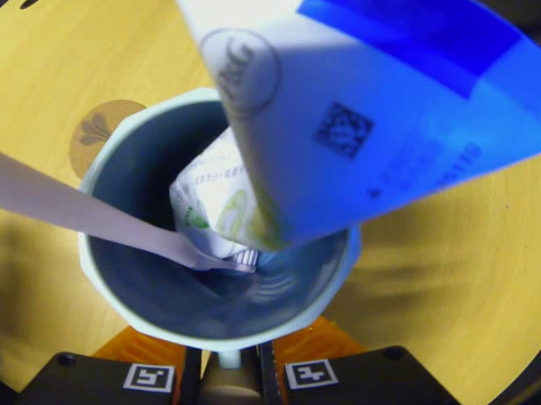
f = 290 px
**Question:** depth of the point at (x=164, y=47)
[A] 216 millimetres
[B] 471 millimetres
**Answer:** A

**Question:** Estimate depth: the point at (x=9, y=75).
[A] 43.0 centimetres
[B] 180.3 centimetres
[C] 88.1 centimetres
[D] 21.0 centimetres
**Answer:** D

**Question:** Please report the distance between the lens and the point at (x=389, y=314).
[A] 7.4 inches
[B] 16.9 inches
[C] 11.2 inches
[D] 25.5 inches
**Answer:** A

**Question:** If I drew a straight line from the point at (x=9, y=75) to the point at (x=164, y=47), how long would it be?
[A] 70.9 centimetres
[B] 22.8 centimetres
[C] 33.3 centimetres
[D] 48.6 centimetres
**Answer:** B

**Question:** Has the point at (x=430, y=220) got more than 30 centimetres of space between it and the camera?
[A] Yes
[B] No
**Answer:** B

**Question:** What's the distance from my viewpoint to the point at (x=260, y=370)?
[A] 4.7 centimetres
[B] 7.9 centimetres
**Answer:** B

